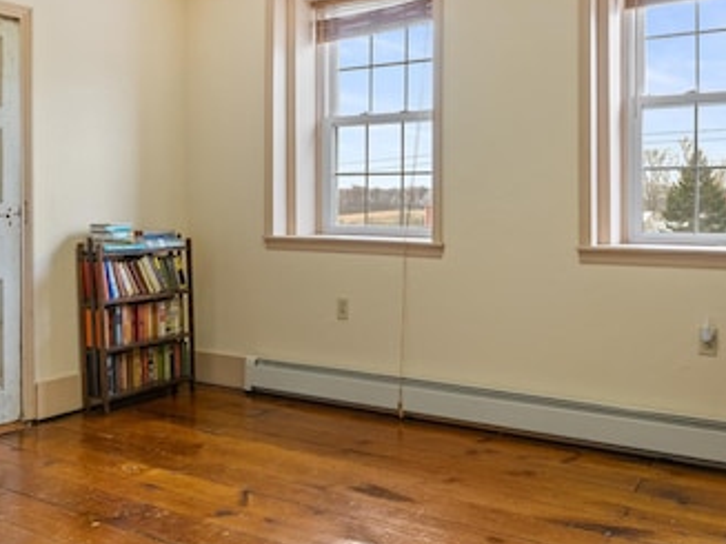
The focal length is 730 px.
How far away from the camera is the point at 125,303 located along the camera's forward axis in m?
4.00

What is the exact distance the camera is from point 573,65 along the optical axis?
325 centimetres

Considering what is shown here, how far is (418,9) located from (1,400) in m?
2.91

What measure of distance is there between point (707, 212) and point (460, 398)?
4.74 ft

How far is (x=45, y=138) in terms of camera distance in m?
3.77

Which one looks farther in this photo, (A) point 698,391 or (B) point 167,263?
(B) point 167,263

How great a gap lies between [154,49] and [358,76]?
4.10 feet

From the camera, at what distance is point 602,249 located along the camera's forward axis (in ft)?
10.6

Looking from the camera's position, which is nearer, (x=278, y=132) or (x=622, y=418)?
(x=622, y=418)

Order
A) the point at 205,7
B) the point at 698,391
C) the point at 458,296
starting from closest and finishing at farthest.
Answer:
the point at 698,391
the point at 458,296
the point at 205,7

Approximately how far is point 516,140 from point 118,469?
2.30 metres

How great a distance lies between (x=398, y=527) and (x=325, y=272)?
182 cm

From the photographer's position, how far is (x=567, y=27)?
3.26m

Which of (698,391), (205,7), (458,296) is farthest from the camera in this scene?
(205,7)

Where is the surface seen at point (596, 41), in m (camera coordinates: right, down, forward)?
(1.07, -1.06, 3.23)

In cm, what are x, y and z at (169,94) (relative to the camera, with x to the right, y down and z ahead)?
(-119, -110, 446)

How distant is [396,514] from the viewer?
2.65 m

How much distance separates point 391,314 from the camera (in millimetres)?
3892

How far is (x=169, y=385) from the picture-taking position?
14.3 feet

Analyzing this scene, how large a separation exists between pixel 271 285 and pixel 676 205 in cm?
225

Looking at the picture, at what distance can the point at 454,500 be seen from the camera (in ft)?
9.05

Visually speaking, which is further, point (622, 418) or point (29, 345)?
point (29, 345)

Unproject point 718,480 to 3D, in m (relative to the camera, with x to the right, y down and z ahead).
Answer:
(1.43, 0.83, 2.92)
